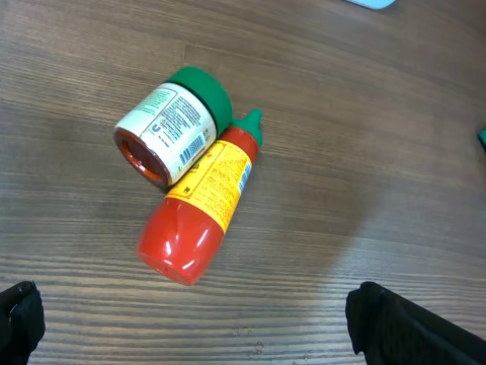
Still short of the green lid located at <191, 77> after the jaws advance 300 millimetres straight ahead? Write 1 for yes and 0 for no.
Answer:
0
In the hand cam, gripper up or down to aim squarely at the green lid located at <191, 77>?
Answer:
The gripper should go up.
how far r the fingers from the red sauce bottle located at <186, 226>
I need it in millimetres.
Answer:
150 millimetres, roughly.
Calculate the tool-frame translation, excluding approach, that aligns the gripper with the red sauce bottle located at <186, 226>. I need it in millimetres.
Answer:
The gripper should go 9 millimetres left and 64 millimetres down.
